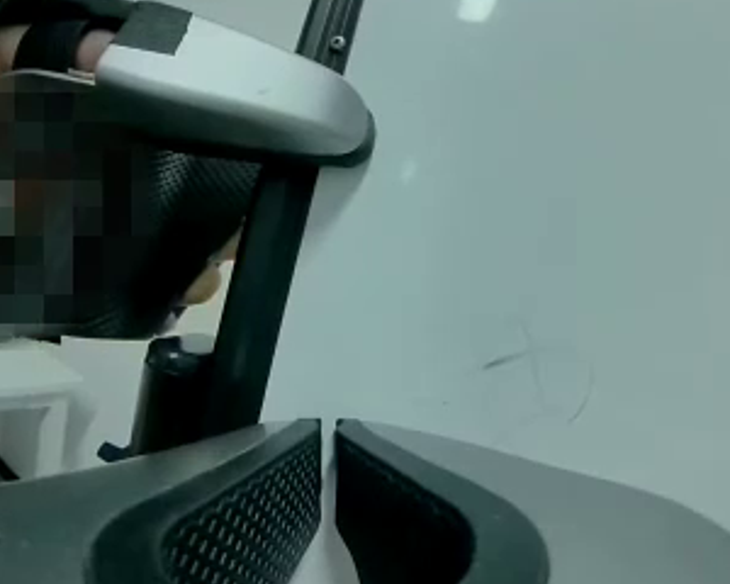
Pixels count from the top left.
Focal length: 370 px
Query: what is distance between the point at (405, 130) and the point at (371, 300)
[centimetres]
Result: About 5.9 centimetres
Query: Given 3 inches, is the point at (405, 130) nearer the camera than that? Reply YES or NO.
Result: NO
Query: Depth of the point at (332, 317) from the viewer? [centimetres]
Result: About 12.1 centimetres
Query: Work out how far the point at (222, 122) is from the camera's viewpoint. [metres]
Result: About 0.087 metres
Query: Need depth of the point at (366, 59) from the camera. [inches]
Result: About 4.6 inches
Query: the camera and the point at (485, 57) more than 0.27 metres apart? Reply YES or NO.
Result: NO
